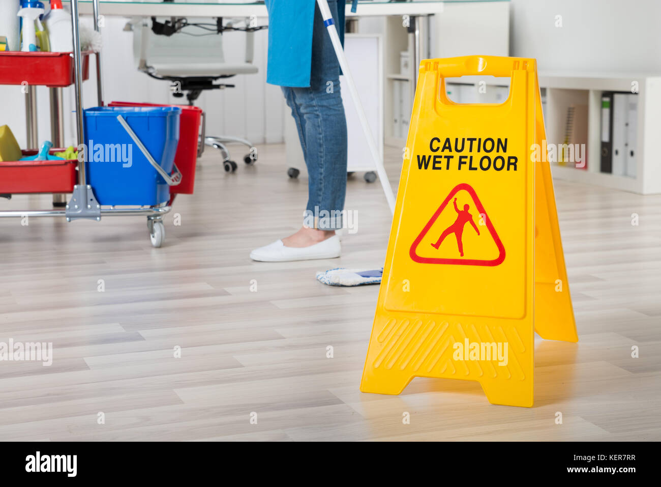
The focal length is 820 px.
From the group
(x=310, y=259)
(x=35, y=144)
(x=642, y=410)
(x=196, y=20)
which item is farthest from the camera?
(x=196, y=20)

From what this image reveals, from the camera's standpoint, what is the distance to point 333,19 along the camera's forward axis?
1969mm

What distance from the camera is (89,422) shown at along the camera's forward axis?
110cm

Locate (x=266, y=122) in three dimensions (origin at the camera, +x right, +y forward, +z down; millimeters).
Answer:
(-399, 5160, -754)

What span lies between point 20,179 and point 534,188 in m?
1.53

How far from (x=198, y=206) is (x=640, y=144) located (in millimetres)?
1657

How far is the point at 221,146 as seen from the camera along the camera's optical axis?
3977mm

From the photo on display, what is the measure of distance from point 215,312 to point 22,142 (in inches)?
137

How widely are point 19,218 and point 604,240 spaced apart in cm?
185

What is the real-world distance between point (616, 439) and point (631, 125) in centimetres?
240

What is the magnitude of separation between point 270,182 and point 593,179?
4.41 feet

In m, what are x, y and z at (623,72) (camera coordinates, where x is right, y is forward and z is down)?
(1.27, 3.58, -0.74)

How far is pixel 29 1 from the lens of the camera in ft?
7.18

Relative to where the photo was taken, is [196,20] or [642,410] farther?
[196,20]

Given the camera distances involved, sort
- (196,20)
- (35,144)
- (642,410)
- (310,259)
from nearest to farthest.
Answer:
(642,410), (310,259), (35,144), (196,20)

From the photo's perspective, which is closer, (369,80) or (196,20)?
(369,80)

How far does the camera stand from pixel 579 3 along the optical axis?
12.8 ft

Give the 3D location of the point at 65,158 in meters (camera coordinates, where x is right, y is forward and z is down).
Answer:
(-0.76, 2.36, -0.24)

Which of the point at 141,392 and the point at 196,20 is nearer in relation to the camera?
the point at 141,392

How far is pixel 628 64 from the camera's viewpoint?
3.62m

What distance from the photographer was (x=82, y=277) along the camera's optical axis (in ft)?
6.38

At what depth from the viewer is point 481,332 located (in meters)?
1.17

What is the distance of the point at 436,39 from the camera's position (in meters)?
4.14
